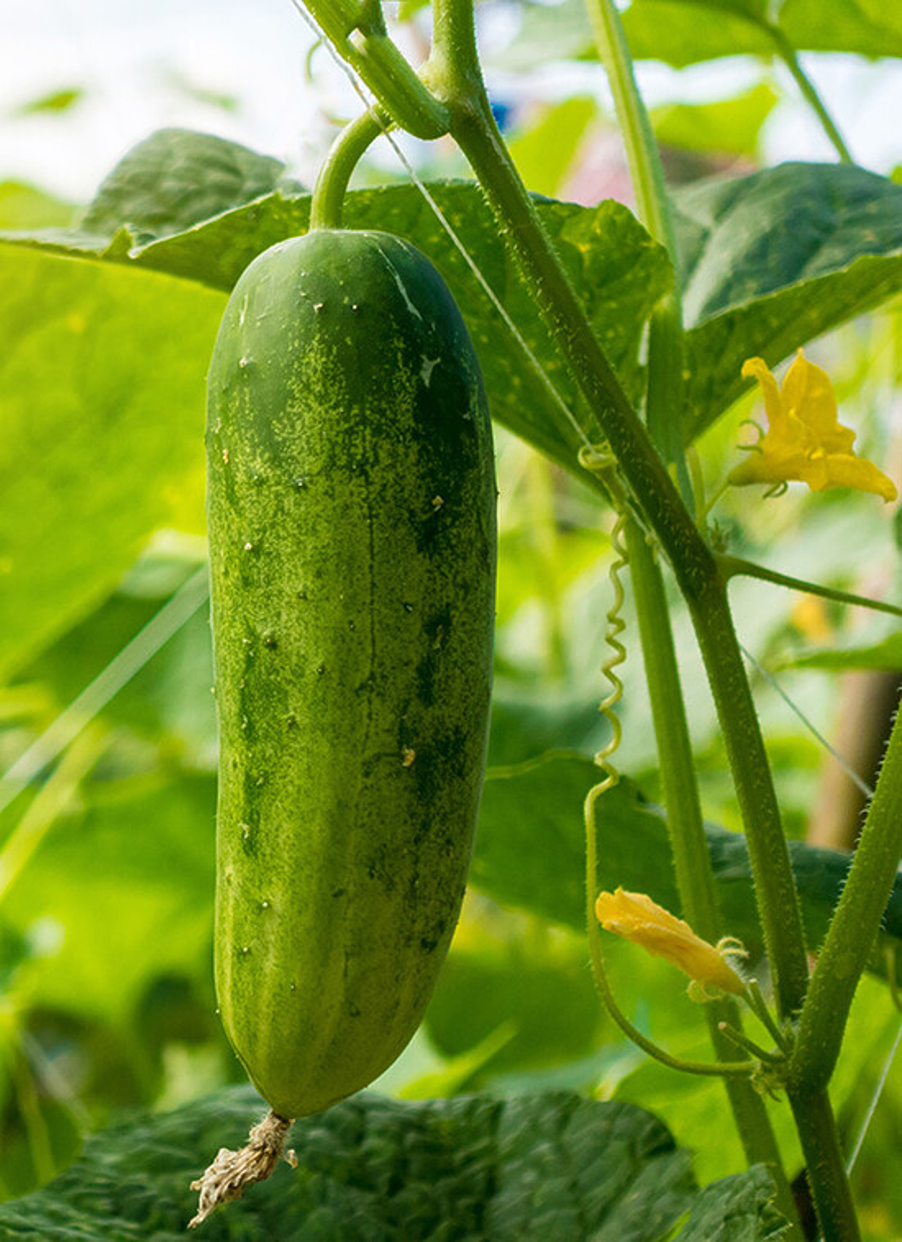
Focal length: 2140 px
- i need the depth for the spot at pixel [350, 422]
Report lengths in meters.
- 0.40 meters
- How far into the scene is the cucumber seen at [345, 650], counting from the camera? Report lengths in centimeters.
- 40 centimeters
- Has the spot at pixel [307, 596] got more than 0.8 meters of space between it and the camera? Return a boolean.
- False
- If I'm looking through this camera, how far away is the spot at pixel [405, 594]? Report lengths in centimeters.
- 40 centimeters
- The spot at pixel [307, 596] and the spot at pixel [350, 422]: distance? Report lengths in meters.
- 0.03 meters
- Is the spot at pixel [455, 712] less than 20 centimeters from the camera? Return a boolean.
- False
